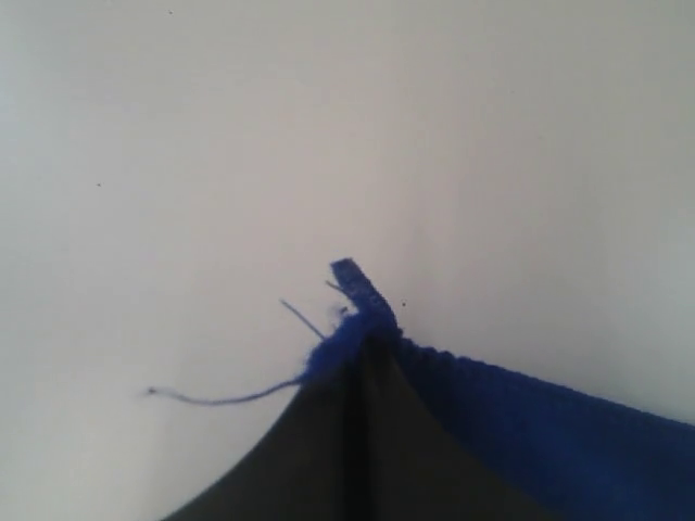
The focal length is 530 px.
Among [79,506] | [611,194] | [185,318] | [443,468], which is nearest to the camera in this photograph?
[443,468]

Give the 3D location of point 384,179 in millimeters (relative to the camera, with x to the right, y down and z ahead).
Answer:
(15, -22, 206)

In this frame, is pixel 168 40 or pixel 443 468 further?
pixel 168 40

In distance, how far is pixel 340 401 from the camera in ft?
0.29

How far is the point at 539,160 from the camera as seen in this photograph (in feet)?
0.72

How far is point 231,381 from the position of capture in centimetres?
16.7

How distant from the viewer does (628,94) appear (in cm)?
24.0

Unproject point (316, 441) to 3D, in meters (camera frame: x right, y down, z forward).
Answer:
(-0.004, 0.029, 0.077)

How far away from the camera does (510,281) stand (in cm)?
19.5

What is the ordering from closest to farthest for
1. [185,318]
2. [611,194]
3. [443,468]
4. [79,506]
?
[443,468] < [79,506] < [185,318] < [611,194]

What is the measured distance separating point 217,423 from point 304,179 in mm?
90

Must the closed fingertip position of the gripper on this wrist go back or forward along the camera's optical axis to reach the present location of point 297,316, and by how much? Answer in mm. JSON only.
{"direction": "forward", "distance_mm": 59}

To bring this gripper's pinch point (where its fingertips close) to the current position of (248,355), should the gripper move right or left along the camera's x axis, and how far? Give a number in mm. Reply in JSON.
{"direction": "left", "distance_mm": 33}

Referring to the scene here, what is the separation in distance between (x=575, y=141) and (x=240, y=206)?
0.463 ft

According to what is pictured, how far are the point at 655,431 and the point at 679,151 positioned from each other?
0.12 m

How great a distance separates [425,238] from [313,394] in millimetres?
115

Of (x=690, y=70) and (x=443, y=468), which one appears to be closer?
(x=443, y=468)

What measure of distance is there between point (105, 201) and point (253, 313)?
0.07 metres

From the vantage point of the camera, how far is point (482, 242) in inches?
7.88

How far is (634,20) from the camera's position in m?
0.26

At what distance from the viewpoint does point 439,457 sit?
0.07m

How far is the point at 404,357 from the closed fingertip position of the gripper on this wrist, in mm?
57

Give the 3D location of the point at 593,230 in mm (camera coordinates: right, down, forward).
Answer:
(96, -2, 209)

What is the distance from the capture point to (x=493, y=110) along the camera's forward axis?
0.745 ft

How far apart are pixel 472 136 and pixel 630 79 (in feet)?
0.28

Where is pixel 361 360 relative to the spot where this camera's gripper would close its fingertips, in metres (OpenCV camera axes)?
(0.001, -0.008, -0.017)
